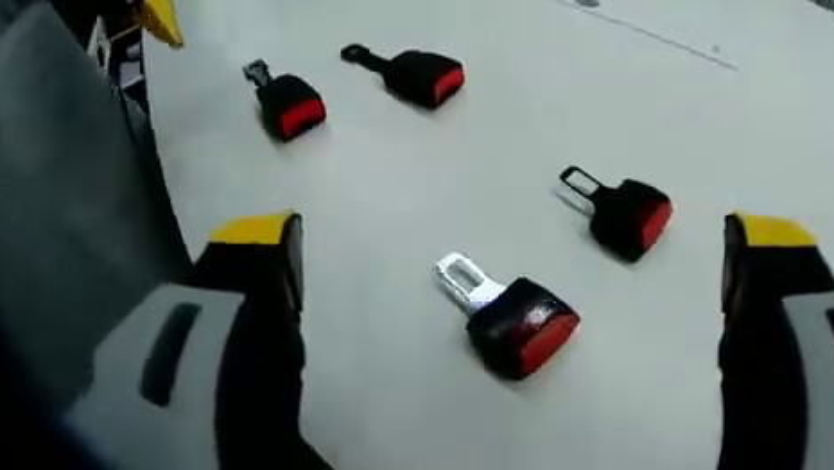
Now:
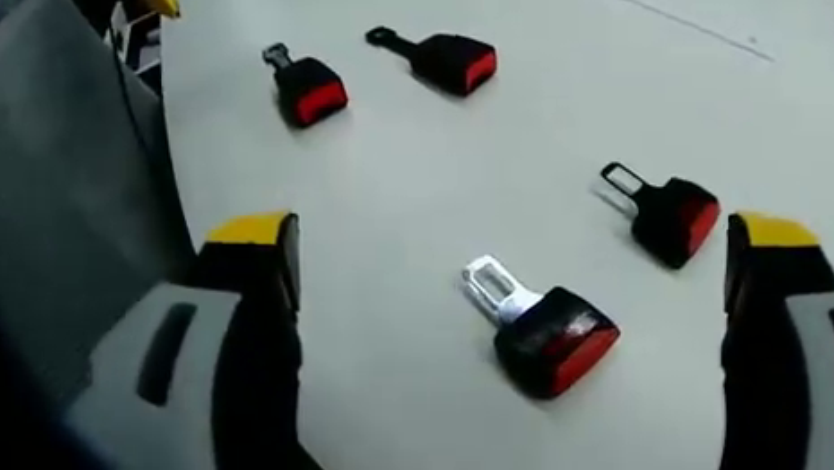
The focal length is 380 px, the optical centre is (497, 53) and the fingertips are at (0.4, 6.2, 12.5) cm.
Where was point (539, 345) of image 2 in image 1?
[506, 330]
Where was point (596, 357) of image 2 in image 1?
[559, 341]
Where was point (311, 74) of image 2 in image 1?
[291, 90]
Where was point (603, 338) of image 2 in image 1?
[563, 323]
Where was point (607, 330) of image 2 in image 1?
[566, 316]
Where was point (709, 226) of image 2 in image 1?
[662, 224]
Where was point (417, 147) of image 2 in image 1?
[390, 159]
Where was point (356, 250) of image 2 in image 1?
[337, 254]
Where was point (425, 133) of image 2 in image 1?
[398, 145]
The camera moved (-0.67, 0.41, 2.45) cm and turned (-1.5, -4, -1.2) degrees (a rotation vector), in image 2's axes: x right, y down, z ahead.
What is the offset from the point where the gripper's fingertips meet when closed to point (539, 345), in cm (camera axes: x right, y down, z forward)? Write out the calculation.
In image 1: (506, 330)
Lens distortion: too large to triangulate
Estimated depth ≈ 13.2 cm
Right of the camera ≈ 1.8 cm
Down from the camera ≈ 13.0 cm
From the fingertips = (right, down, depth) - fingertips = (1.8, 13.0, 13.2) - (0.4, 6.2, 12.5) = (1.4, 6.8, 0.7) cm
Between the fingers? no
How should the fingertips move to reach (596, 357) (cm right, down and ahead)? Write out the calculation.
In image 1: (559, 341)
Lens distortion: too large to triangulate
Estimated depth ≈ 13.2 cm
Right of the camera ≈ 4.6 cm
Down from the camera ≈ 14.4 cm
From the fingertips = (right, down, depth) - fingertips = (4.6, 14.4, 13.2) - (0.4, 6.2, 12.5) = (4.2, 8.2, 0.7) cm
Between the fingers? no
